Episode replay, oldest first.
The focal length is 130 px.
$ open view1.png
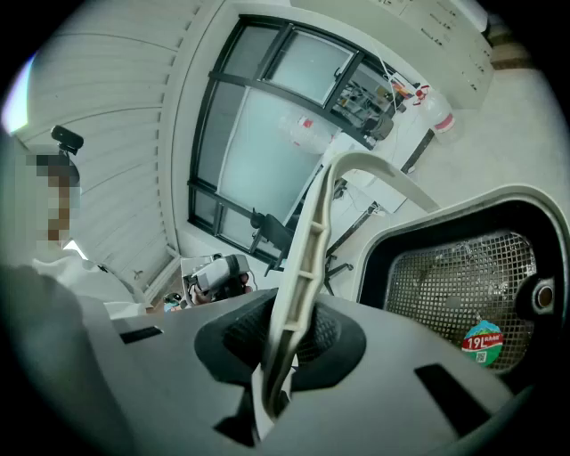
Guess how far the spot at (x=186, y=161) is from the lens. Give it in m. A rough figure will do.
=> 1.6
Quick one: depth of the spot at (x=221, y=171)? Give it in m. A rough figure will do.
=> 1.8
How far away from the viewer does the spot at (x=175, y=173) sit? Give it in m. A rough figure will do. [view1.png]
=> 1.6
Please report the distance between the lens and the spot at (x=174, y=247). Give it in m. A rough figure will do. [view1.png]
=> 2.5
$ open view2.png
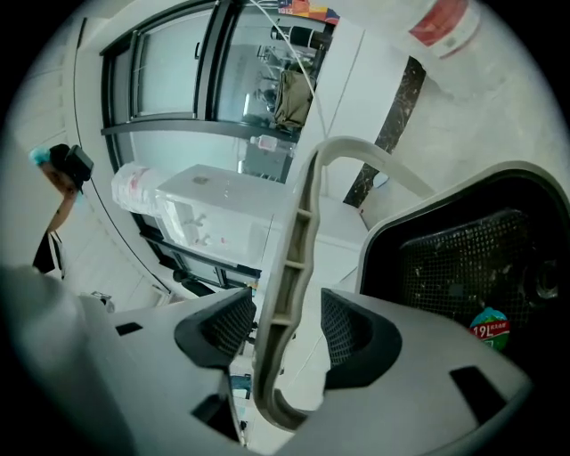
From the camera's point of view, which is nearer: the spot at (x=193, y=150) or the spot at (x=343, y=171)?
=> spot at (x=343, y=171)
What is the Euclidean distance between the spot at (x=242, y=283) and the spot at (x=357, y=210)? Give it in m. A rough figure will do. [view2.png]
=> 2.3
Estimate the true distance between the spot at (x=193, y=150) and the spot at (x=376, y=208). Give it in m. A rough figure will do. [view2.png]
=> 1.2
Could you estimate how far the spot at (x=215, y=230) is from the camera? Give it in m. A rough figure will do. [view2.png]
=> 0.5
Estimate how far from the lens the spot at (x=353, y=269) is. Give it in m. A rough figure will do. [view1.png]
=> 1.3
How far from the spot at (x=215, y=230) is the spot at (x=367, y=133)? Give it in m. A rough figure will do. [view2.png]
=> 0.7
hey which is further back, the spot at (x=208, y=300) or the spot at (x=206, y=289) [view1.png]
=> spot at (x=208, y=300)
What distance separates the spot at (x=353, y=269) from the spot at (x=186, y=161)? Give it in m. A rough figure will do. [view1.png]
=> 2.6
